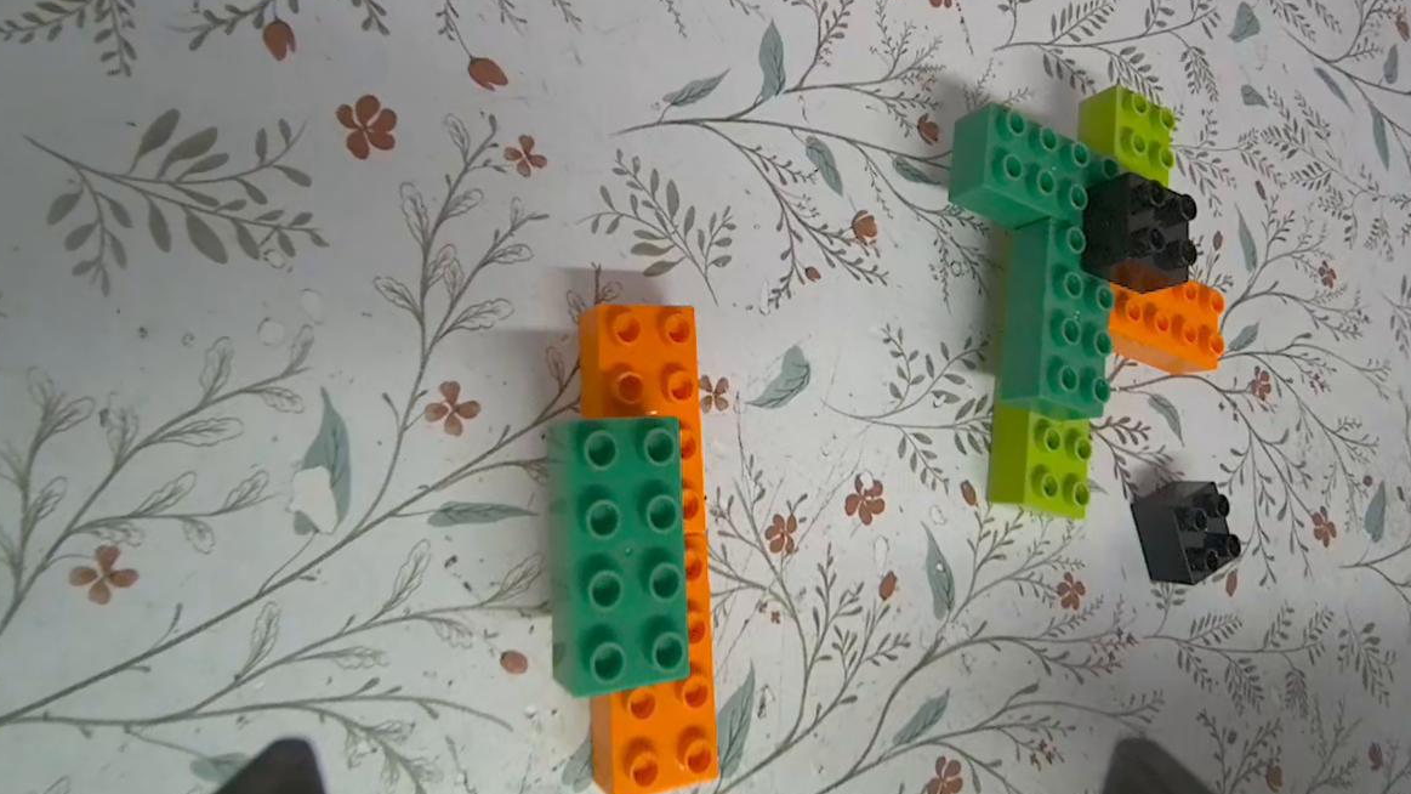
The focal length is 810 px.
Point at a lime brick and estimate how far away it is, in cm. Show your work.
Location: (1124, 126)
Edge pixels: (1082, 104), (1172, 152)
Size in the image = √((1172 - 1082)² + (152 - 104)²) = 102 px
True size ≈ 4.0 cm
Depth = focal length × true size / size in the image = 810 × 4.0 / 102 = 31.8 cm
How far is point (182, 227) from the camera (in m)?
0.211
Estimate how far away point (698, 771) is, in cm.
22.5
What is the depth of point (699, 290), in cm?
27.1
